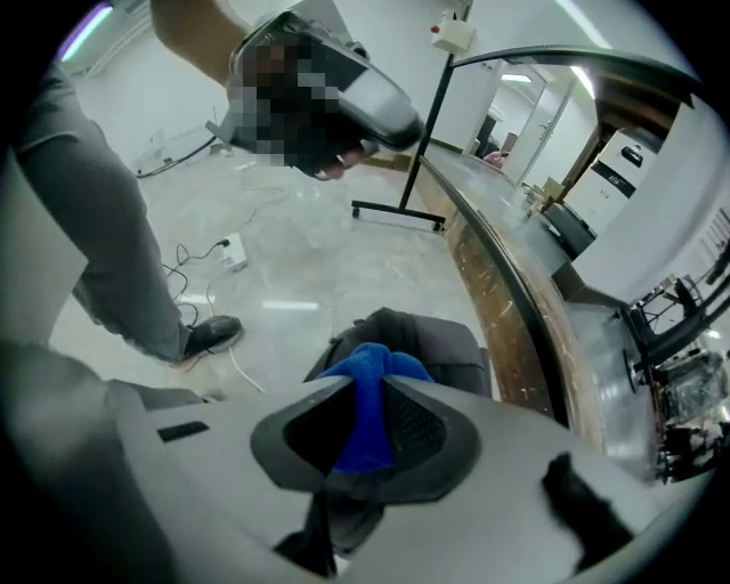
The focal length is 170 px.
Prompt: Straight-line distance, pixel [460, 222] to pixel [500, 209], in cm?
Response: About 29.5 centimeters apart.

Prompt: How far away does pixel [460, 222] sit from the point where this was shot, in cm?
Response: The camera is 83.1 centimeters from pixel [460, 222].

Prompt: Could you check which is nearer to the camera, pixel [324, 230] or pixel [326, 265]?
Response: Pixel [326, 265] is nearer.

